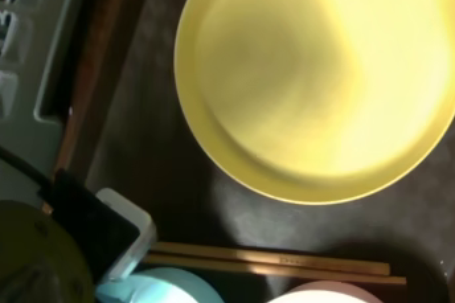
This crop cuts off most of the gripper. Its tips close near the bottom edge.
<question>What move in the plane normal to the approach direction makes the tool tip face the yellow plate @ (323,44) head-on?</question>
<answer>To point right at the yellow plate, I need to shift 4.5 cm right and 1.1 cm up.</answer>
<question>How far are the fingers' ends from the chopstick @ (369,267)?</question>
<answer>From the fingertips, the distance to the chopstick @ (369,267) comes to 20.7 cm.</answer>
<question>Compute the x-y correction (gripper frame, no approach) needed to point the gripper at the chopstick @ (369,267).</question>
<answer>The alignment correction needed for the chopstick @ (369,267) in the tool frame is 7.6 cm right and 12.2 cm down.</answer>
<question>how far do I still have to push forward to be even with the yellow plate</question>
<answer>Looking down the gripper's axis, the fingertips are behind the yellow plate by 21.3 cm.</answer>
